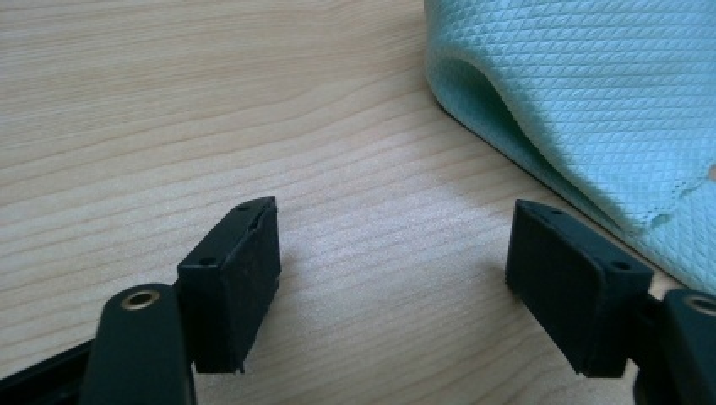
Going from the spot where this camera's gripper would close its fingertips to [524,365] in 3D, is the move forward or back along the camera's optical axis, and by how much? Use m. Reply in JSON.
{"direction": "back", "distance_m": 0.021}

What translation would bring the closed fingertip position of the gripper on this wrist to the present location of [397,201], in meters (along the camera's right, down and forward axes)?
(0.002, -0.007, 0.003)

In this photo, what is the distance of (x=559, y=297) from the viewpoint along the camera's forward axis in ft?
0.235

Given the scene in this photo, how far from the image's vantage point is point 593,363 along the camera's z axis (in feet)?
0.214

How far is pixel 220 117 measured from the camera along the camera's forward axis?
13.2 cm

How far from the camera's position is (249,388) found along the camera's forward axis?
0.088 meters

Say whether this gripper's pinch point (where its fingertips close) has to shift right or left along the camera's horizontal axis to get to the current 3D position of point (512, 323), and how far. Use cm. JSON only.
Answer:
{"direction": "right", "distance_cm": 3.1}

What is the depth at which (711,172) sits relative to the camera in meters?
0.120

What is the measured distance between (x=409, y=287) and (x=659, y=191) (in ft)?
0.264

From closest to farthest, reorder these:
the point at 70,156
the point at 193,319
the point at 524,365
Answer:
the point at 193,319
the point at 524,365
the point at 70,156

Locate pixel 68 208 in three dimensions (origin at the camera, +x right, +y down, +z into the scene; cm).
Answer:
(-8.9, 0.2, 11.2)

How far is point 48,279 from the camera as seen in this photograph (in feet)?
0.330

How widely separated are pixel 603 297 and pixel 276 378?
73mm

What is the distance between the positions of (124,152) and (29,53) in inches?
2.91

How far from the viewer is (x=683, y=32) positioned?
0.098m

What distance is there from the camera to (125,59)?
5.78 inches

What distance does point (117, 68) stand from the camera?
5.67 inches

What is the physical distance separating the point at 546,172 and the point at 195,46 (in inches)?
5.66

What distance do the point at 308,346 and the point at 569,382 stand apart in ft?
0.215

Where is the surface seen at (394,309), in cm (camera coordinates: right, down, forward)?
(1.0, 2.9, 9.8)

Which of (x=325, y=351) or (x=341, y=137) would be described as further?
(x=341, y=137)

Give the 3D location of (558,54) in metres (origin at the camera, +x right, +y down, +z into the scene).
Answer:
(0.054, -0.039, 0.097)

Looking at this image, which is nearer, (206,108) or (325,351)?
(325,351)

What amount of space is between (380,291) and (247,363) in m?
0.039

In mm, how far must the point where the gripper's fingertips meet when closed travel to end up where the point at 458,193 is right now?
24

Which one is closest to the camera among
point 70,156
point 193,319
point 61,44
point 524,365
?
point 193,319
